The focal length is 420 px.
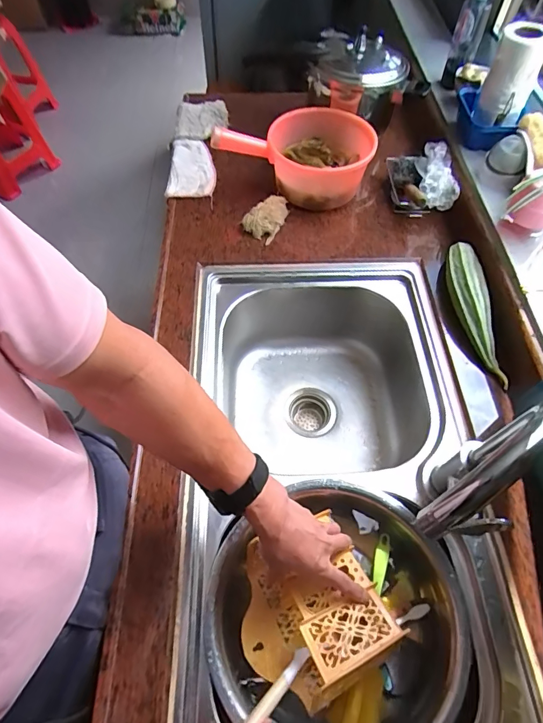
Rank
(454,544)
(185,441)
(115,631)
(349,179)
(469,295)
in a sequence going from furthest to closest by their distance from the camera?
(349,179), (469,295), (454,544), (115,631), (185,441)

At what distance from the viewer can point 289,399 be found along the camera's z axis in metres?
0.88

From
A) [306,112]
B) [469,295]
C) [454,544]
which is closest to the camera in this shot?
[454,544]

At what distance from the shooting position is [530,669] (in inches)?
18.86

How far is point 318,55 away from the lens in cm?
90.3

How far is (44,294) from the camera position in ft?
0.92

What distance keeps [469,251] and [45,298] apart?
2.374 feet

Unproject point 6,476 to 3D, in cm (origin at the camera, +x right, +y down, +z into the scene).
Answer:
(-17.4, 7.6, 27.3)

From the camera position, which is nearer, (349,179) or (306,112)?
(349,179)

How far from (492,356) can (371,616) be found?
42.6 centimetres

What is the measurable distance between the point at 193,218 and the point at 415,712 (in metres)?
0.87

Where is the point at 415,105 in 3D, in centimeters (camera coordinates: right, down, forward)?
(30.4, -54.2, 87.9)

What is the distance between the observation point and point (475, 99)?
2.782ft

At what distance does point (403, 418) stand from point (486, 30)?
0.98m

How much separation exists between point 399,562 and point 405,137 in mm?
873

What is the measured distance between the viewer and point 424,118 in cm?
88.3

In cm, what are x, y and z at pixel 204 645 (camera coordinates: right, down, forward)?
(-8.0, 33.8, 49.6)

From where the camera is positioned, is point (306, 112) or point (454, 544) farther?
point (306, 112)

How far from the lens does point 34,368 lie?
298 mm

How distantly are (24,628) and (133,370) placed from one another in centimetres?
20.0

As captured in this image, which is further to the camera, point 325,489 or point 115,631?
point 325,489

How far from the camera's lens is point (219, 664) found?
48.7 cm

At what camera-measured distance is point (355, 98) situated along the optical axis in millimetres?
882
